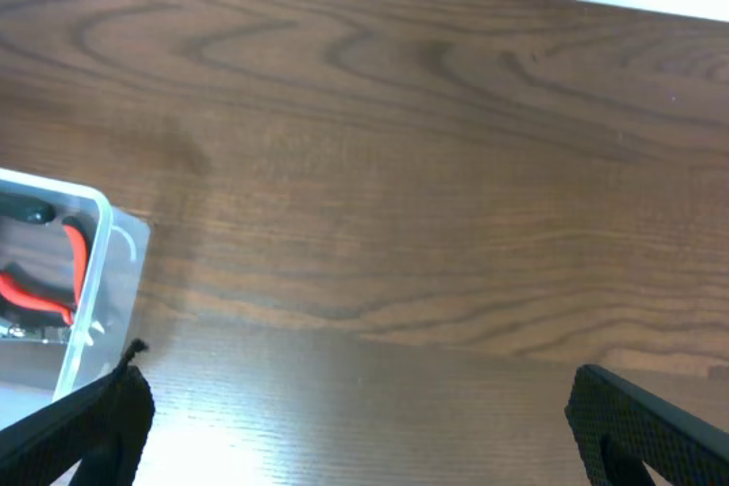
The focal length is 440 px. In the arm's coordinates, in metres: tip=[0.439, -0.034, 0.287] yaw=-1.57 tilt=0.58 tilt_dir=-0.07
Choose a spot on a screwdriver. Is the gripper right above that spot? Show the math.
Screwdriver: at (29, 209)
Where the gripper would land: (342, 329)
Error right in the picture: about -0.266 m
Error up in the picture: about 0.099 m
Picture right, in the arm's axes = (cos(yaw), sin(yaw)) = (cos(-1.57), sin(-1.57)) = (0.001, -1.000)
Picture up, in the arm's axes = (-sin(yaw), cos(yaw)) = (1.000, 0.001)
Move = error right * picture right + error up * picture up = -0.266 * (0.001, -1.000) + 0.099 * (1.000, 0.001) = (0.099, 0.266) m
Target = tip + move = (0.439, -0.034) + (0.099, 0.266) = (0.538, 0.232) m
Length of the move = sqrt(0.099^2 + 0.266^2) = 0.284 m
Lined up (within 0.02 m)? 0.284 >= 0.02, so no
